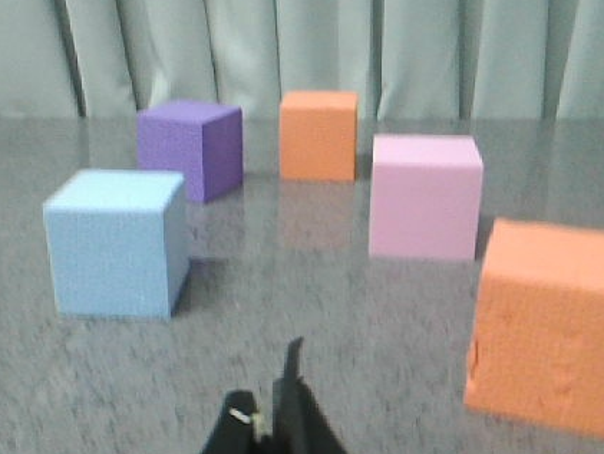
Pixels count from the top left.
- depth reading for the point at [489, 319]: 28.0 centimetres.
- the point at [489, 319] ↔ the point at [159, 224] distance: 16.0 centimetres.
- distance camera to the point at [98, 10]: 73.1 centimetres.
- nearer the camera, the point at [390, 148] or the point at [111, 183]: The point at [111, 183].
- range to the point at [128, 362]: 32.3 centimetres.
